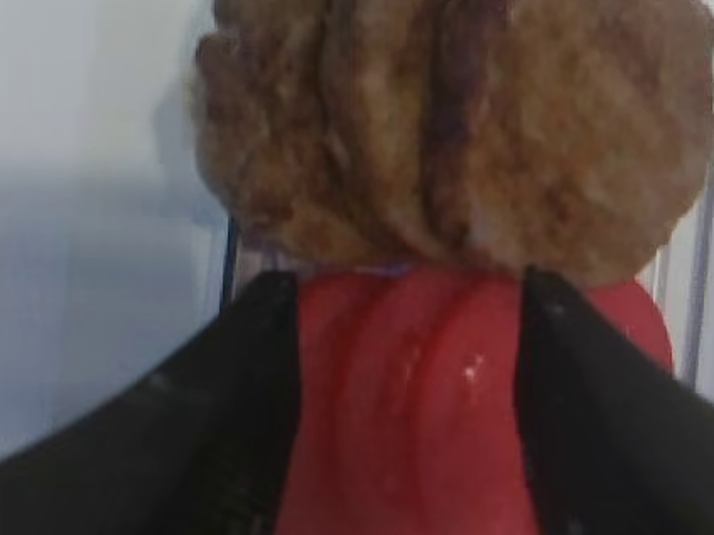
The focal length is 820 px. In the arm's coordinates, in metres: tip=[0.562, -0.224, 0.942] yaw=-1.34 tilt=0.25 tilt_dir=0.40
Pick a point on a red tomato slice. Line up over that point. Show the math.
Red tomato slice: at (378, 468)
Spot straight below the gripper: (421, 269)
Offset right in the image ~ -0.010 m
Offset up in the image ~ -0.047 m
Image right, in the arm's axes = (cos(yaw), sin(yaw)) = (cos(-1.34), sin(-1.34)) = (0.229, -0.973)
Image up, in the arm's axes = (-sin(yaw), cos(yaw)) = (0.973, 0.229)
Move = offset right * image right + offset up * image up = -0.010 * (0.229, -0.973) + (-0.047) * (0.973, 0.229) = (-0.048, -0.001) m
New position = tip + move = (0.562, -0.224) + (-0.048, -0.001) = (0.514, -0.225) m
Distance to move = sqrt((-0.048)**2 + (-0.001)**2) = 0.048 m
Already lined up (within 0.02 m)? 0.048 >= 0.02, so no
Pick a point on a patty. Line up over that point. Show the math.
Patty: at (569, 139)
Spot straight below the gripper: (421, 269)
Offset right in the image ~ 0.033 m
Offset up in the image ~ 0.030 m
Image right, in the arm's axes = (cos(yaw), sin(yaw)) = (cos(-1.34), sin(-1.34)) = (0.229, -0.973)
Image up, in the arm's axes = (-sin(yaw), cos(yaw)) = (0.973, 0.229)
Move = offset right * image right + offset up * image up = 0.033 * (0.229, -0.973) + 0.030 * (0.973, 0.229) = (0.037, -0.025) m
New position = tip + move = (0.562, -0.224) + (0.037, -0.025) = (0.599, -0.249) m
Distance to move = sqrt(0.037**2 + (-0.025)**2) = 0.045 m
Already lined up (within 0.02 m)? 0.045 >= 0.02, so no
